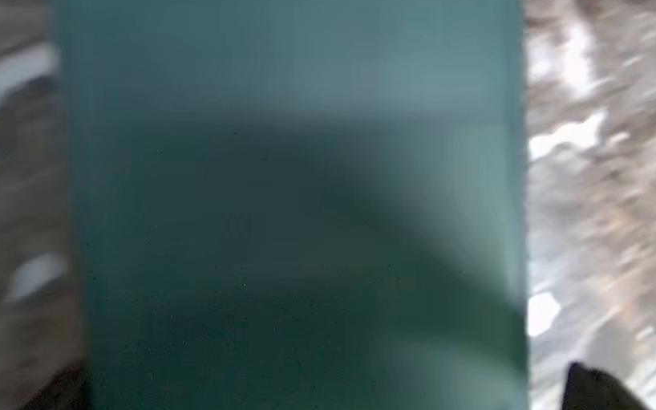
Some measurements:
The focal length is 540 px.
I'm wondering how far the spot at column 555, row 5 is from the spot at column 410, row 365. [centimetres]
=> 7.2cm
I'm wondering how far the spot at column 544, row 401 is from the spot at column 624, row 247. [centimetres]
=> 3.6cm
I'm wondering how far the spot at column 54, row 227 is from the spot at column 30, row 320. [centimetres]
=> 1.6cm
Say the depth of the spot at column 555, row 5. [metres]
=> 0.105m
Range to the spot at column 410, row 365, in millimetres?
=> 90mm
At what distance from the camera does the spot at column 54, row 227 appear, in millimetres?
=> 95mm
